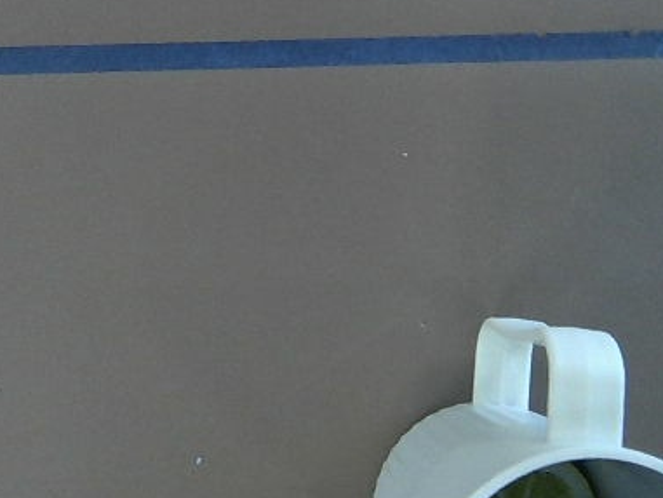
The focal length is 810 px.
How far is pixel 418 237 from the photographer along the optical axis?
28.8 cm

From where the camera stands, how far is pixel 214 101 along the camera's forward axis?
28.5 centimetres

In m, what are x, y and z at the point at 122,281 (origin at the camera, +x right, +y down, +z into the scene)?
(-0.073, 0.011, 0.279)

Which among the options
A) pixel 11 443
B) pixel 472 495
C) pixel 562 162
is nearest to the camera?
pixel 472 495

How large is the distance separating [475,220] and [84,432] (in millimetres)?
156

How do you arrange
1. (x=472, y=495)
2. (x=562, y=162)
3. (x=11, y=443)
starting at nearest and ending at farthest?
(x=472, y=495)
(x=11, y=443)
(x=562, y=162)

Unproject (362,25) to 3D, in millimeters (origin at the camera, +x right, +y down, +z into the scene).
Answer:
(11, -79, 291)

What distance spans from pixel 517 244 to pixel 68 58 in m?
0.171

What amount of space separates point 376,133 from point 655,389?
0.435 ft

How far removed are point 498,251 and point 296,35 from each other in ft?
0.342

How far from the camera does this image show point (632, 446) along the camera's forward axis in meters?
0.291

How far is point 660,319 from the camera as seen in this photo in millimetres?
294

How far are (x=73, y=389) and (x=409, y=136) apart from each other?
5.81 inches

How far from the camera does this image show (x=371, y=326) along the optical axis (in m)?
0.285

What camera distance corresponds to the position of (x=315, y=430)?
0.282 meters

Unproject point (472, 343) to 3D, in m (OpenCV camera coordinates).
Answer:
(0.049, 0.033, 0.288)

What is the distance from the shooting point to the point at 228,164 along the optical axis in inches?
11.20

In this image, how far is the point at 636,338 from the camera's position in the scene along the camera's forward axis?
0.292 meters

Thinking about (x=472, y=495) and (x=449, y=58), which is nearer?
(x=472, y=495)

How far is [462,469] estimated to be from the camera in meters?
0.218

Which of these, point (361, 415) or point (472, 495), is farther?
point (361, 415)

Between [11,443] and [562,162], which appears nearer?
[11,443]

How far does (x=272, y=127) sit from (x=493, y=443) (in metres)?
0.132
